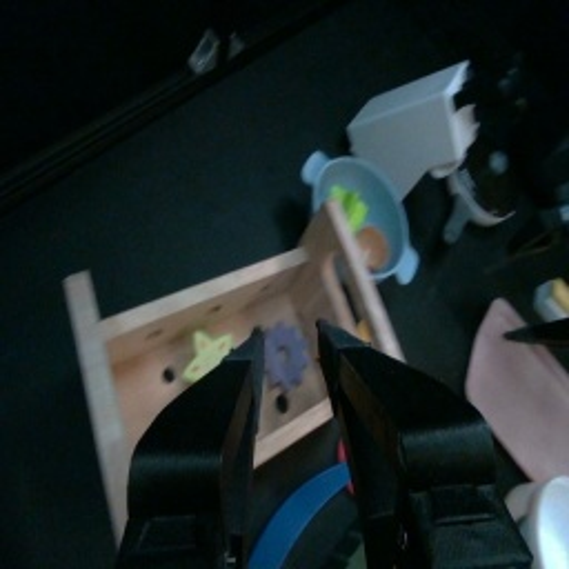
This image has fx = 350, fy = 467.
<question>Depth estimate for the surface at x=470, y=470, please. (in centimetres) Tell me briefly.</question>
<answer>Looks like 7.1 centimetres.</answer>
<question>Depth estimate for the surface at x=461, y=490, please. (in centimetres) Tell me briefly.</question>
<answer>Looks like 7.1 centimetres.</answer>
<question>Depth estimate for the surface at x=452, y=436, please. (in centimetres) Tell me briefly.</question>
<answer>Looks like 7.2 centimetres.</answer>
<question>Depth estimate for the surface at x=454, y=490, please. (in centimetres) Tell me briefly.</question>
<answer>Looks like 7.1 centimetres.</answer>
<question>Depth estimate for the surface at x=196, y=512, please. (in centimetres) Tell me briefly.</question>
<answer>Looks like 6.9 centimetres.</answer>
<question>How far is the surface at x=461, y=490 away from the surface at x=452, y=436, in centimetres? Tell me briefly.</question>
<answer>Best guess: 0.8 centimetres.</answer>
<question>In three-dimensional space, how far apart are the surface at x=196, y=512 and the surface at x=454, y=490, in centimetres? Answer in a sentence.</question>
<answer>I'd say 5.3 centimetres.</answer>
